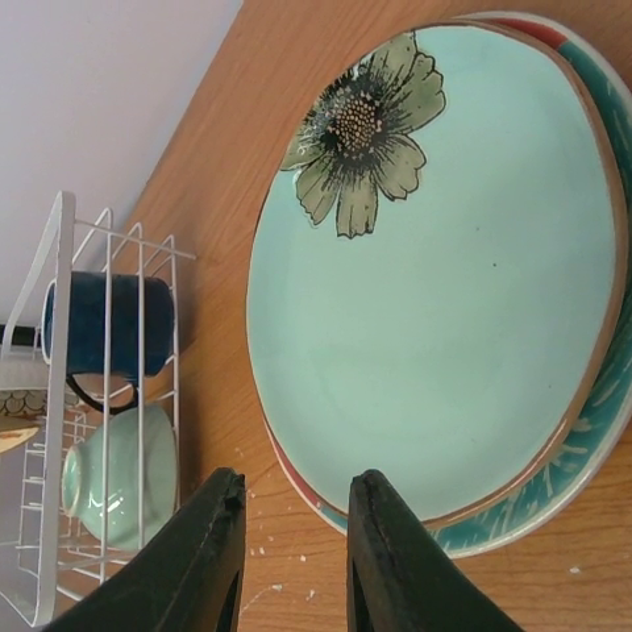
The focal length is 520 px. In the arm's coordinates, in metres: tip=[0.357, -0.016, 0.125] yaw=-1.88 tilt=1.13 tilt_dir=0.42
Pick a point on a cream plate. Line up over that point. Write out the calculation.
Cream plate: at (431, 332)
Where the gripper would land: (565, 473)
Gap right in the image ≈ -0.053 m
Gap up in the image ≈ 0.052 m
Image right, in the arm's axes = (cos(yaw), sin(yaw)) = (cos(-1.88), sin(-1.88)) = (-0.304, -0.953)
Image up, in the arm's axes = (-sin(yaw), cos(yaw)) = (0.953, -0.304)
Move = gap right × image right + gap up × image up = -0.053 × (-0.304, -0.953) + 0.052 × (0.953, -0.304) = (0.066, 0.035) m
Target = tip + move = (0.357, -0.016) + (0.066, 0.035) = (0.423, 0.019) m
Distance to move = √(0.066² + 0.035²) = 0.075 m
Already lined up (within 0.02 m)? 0.075 ≥ 0.02, so no
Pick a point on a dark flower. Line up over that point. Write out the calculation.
Dark flower: at (352, 148)
Where the gripper would land: (565, 473)
Gap right in the image ≈ -0.084 m
Gap up in the image ≈ 0.147 m
Image right, in the arm's axes = (cos(yaw), sin(yaw)) = (cos(-1.88), sin(-1.88)) = (-0.304, -0.953)
Image up, in the arm's axes = (-sin(yaw), cos(yaw)) = (0.953, -0.304)
Move = gap right × image right + gap up × image up = -0.084 × (-0.304, -0.953) + 0.147 × (0.953, -0.304) = (0.166, 0.035) m
Target = tip + move = (0.357, -0.016) + (0.166, 0.035) = (0.523, 0.019) m
Distance to move = √(0.166² + 0.035²) = 0.170 m
Already lined up (within 0.02 m)? 0.170 ≥ 0.02, so no
